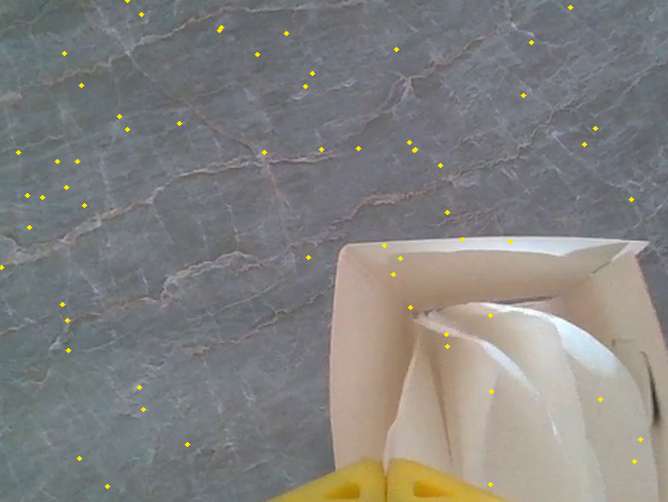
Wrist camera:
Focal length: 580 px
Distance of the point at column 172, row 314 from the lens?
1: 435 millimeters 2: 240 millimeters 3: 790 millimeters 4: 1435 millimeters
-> 2
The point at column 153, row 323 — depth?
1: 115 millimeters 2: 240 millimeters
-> 2
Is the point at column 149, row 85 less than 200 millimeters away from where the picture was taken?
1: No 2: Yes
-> 1
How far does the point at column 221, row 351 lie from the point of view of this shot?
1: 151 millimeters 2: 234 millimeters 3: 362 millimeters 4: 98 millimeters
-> 2
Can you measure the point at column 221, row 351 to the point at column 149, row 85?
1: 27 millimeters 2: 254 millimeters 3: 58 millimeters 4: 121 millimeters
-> 4
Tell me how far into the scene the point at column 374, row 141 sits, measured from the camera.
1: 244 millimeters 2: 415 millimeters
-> 1
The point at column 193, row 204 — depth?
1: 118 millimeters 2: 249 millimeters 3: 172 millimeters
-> 2
